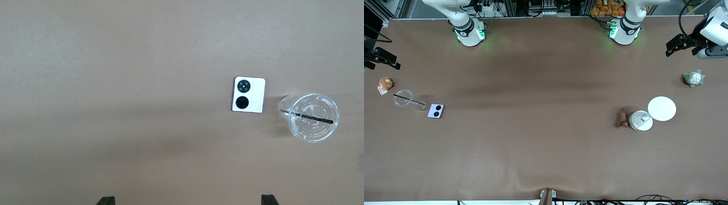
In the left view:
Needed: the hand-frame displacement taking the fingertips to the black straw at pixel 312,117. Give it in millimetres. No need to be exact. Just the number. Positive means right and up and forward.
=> (+224, +7, +319)
